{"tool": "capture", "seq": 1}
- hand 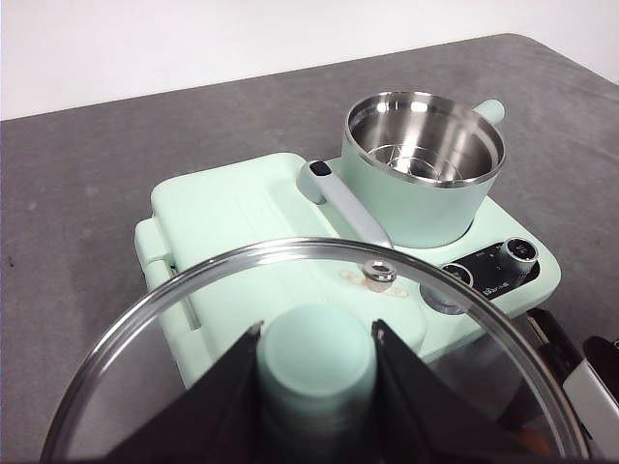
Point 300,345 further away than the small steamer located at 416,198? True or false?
false

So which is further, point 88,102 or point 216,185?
point 88,102

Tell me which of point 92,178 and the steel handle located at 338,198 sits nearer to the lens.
the steel handle located at 338,198

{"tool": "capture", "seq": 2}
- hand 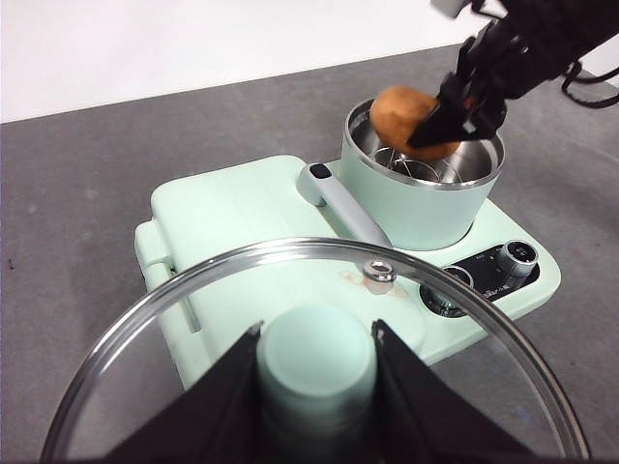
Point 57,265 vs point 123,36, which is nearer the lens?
point 57,265

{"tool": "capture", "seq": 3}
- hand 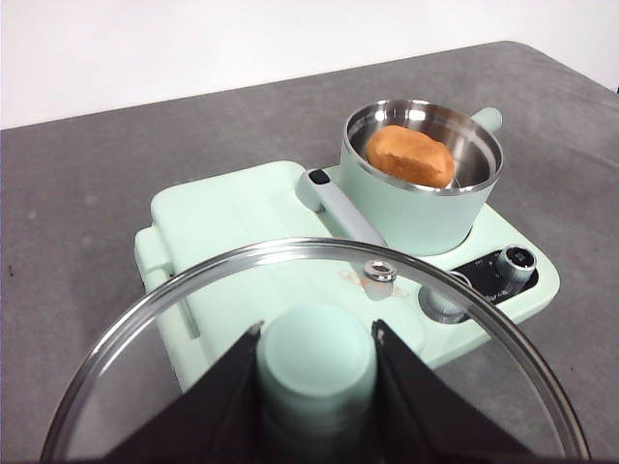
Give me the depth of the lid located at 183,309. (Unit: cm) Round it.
18 cm

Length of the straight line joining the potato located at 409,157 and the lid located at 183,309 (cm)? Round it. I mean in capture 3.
30 cm

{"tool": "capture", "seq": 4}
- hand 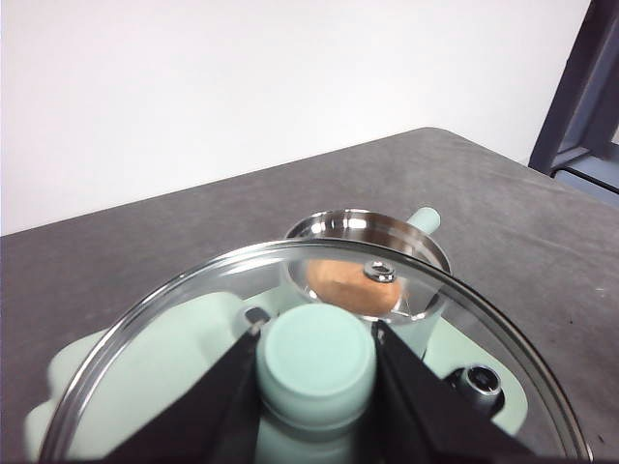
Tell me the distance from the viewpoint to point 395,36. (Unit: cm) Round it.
85 cm

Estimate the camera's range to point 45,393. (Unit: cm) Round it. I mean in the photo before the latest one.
37 cm

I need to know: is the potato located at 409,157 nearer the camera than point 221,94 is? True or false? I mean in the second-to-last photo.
true

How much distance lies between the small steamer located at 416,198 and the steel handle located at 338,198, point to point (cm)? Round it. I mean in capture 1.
7 cm

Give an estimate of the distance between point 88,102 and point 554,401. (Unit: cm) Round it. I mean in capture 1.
71 cm

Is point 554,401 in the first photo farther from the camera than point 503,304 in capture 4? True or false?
false

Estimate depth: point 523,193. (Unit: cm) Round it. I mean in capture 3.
62 cm

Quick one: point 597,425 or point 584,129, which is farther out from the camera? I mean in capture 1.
point 584,129

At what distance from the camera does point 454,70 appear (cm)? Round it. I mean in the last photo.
102 cm

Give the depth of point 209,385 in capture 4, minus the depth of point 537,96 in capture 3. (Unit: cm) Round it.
-74 cm

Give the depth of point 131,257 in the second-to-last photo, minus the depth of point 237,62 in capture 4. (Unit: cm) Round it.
-20 cm

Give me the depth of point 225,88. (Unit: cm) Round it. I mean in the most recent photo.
69 cm

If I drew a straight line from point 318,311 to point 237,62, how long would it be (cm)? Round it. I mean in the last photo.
64 cm

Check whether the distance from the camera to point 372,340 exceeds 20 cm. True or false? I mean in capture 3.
false

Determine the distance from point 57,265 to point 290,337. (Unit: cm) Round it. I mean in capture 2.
44 cm

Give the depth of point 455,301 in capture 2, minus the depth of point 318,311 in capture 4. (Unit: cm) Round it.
6 cm

